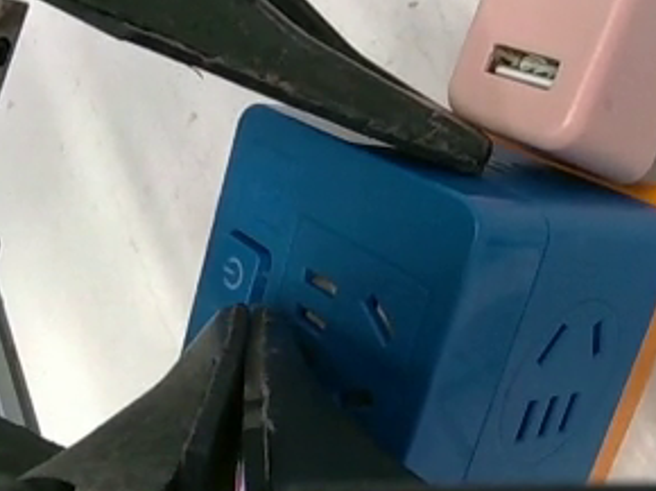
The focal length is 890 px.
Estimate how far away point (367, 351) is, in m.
0.135
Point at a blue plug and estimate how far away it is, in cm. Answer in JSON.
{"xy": [471, 313], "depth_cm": 12.7}
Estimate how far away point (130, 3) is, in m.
0.109
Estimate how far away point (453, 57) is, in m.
0.238
